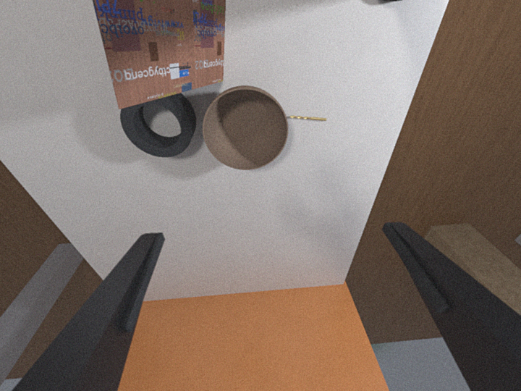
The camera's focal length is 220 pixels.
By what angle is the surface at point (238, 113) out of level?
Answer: 0°.
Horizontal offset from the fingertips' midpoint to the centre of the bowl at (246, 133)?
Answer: 83 millimetres.
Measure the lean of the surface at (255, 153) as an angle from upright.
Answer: 25°.
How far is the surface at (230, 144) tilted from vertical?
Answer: 36°.
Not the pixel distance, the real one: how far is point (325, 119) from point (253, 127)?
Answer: 141 millimetres.
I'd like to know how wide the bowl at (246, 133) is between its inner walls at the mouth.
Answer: 139 millimetres.
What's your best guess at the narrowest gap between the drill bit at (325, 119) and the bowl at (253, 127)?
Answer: 31 millimetres.
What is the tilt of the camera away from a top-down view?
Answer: 39°.
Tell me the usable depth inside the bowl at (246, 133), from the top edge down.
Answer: 65 millimetres.
